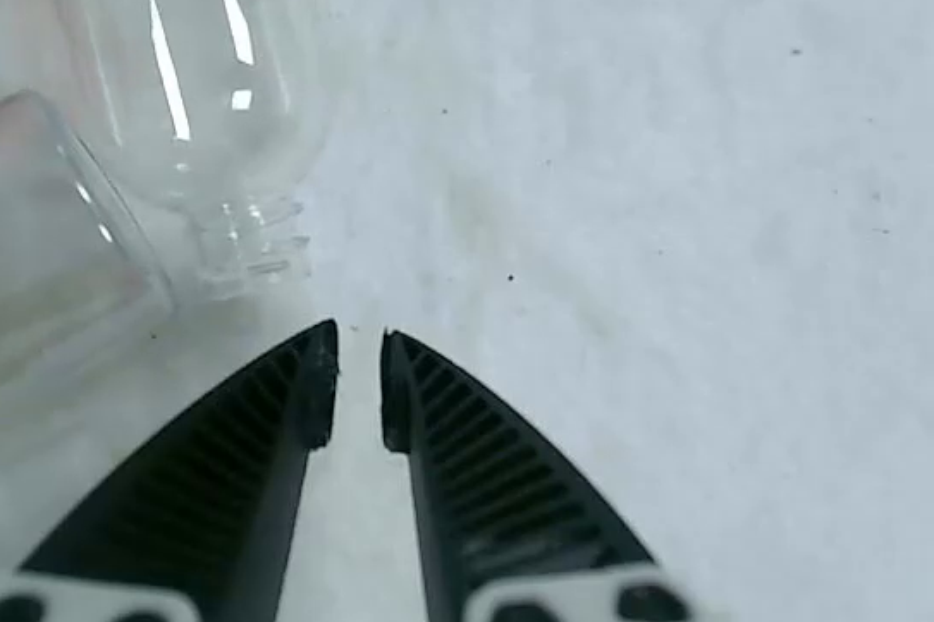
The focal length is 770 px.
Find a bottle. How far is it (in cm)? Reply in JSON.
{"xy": [179, 2], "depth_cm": 16.2}
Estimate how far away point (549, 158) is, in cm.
17.5
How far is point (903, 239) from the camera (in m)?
0.193
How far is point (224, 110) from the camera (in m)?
0.161
